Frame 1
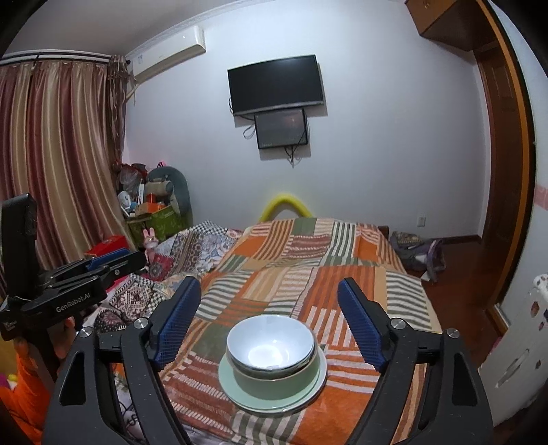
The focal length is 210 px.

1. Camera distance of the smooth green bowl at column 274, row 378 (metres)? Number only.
0.248
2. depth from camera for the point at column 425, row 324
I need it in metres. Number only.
0.345
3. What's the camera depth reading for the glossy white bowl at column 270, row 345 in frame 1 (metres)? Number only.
0.340
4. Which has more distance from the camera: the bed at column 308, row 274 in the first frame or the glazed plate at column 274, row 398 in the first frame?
bed
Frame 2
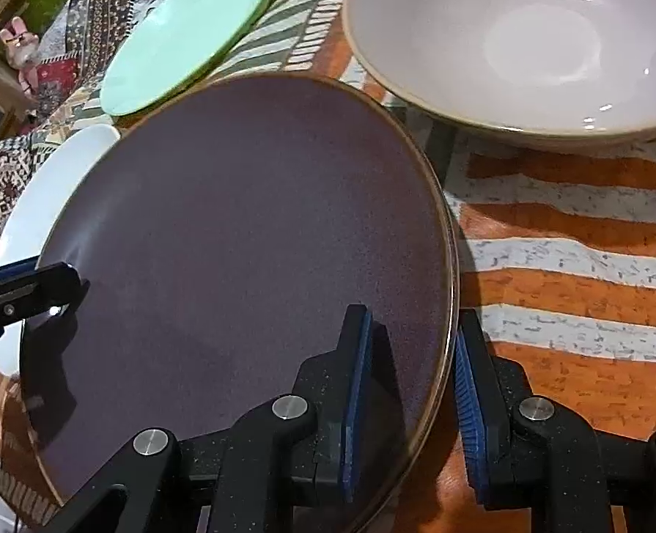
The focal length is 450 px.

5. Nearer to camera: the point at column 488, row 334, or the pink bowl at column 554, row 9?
point at column 488, row 334
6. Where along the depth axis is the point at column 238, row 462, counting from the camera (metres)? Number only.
0.069
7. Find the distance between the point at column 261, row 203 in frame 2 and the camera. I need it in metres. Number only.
0.164
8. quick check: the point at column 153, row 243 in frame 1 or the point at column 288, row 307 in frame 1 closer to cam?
point at column 288, row 307 in frame 1
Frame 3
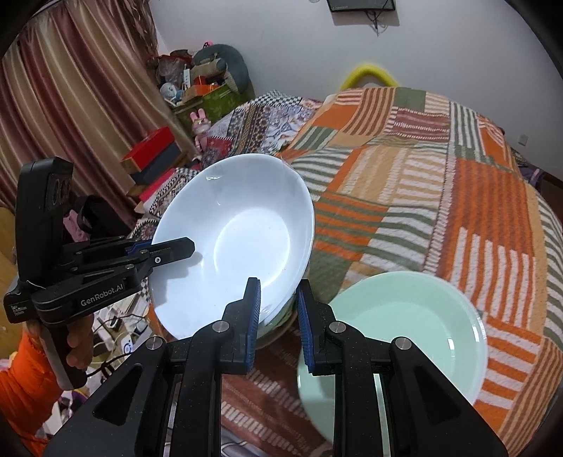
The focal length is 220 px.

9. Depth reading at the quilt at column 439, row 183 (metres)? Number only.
0.274
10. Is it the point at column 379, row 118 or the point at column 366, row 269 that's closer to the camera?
point at column 366, row 269
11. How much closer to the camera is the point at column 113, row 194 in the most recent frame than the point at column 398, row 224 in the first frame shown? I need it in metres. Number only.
0.358
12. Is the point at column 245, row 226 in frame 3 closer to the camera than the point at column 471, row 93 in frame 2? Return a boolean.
false
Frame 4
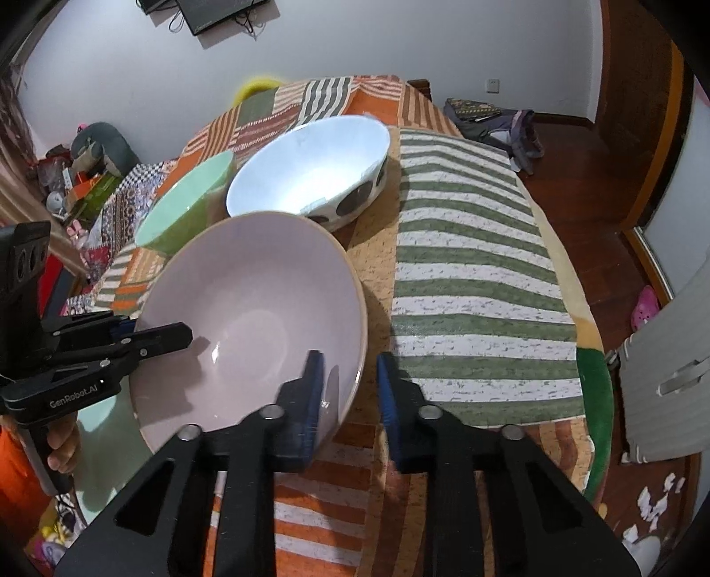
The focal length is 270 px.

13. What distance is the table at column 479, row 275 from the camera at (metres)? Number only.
0.157
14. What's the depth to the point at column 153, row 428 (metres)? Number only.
0.119
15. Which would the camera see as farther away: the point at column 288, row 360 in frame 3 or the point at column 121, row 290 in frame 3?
point at column 288, row 360 in frame 3
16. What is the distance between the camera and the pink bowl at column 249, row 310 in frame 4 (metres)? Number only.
0.185
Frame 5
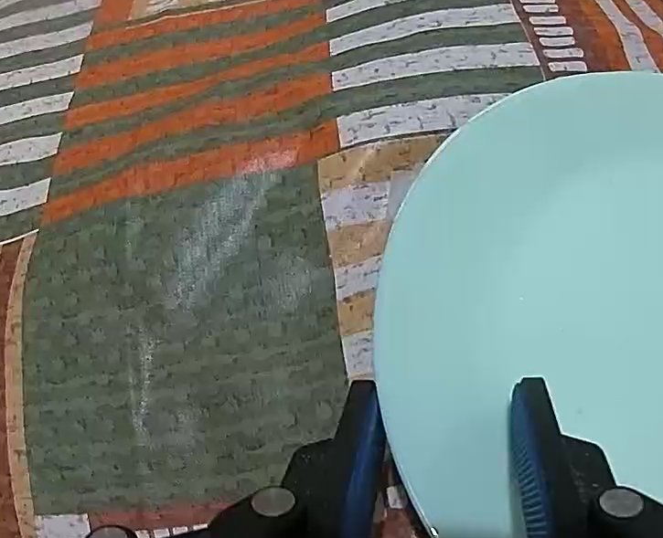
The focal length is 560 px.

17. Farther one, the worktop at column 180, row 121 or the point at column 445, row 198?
worktop at column 180, row 121
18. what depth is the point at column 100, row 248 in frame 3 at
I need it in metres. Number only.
0.150
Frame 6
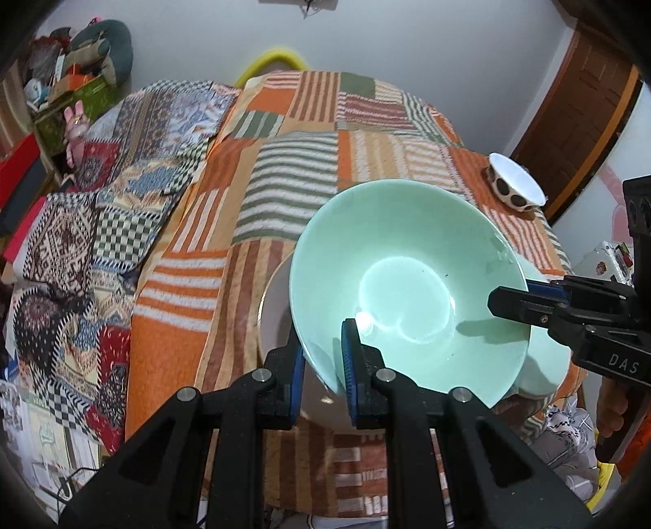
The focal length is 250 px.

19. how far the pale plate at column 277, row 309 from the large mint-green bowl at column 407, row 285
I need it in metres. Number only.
0.089
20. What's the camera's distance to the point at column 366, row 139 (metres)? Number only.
0.390
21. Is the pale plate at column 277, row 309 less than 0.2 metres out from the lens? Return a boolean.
true
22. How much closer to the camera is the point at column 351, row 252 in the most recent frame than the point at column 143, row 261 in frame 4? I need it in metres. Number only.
0.168
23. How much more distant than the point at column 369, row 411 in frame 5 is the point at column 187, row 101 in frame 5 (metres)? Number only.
0.101
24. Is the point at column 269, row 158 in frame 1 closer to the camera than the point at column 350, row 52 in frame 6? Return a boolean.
false
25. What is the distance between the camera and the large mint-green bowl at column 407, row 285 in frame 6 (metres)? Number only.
0.166
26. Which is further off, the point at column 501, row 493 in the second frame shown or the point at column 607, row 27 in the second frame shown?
point at column 607, row 27 in the second frame shown
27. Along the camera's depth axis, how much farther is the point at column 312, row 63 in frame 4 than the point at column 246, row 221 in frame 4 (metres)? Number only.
0.830
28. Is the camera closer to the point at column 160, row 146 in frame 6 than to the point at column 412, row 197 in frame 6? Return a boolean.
false
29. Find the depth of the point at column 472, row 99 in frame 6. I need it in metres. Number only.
1.373
